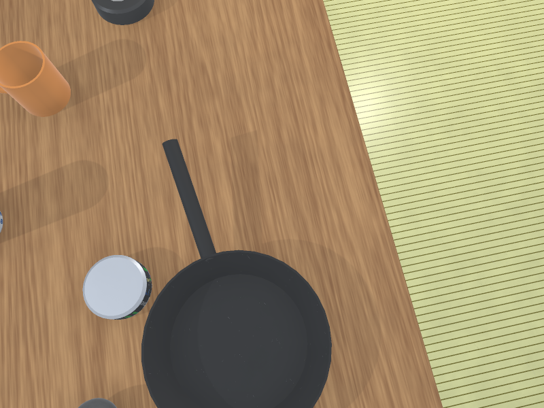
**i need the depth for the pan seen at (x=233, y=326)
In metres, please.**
0.589 m

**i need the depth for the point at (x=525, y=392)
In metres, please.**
1.141 m

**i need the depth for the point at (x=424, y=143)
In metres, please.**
1.340 m

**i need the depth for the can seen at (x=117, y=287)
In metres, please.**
0.572 m

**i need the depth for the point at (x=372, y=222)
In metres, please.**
0.636 m

